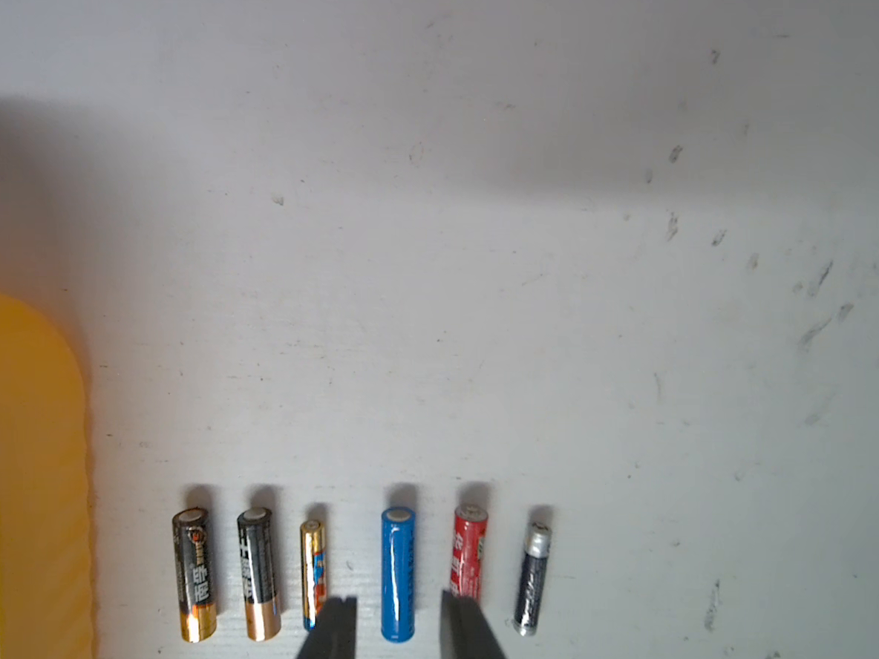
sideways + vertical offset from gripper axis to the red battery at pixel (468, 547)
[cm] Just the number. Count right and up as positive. [+3.0, -6.6]
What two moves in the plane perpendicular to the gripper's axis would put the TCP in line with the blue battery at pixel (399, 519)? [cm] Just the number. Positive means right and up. [+0.3, -5.9]
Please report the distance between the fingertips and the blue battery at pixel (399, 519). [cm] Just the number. 10.3
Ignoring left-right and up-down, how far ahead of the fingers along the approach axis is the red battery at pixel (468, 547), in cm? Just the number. 7.7
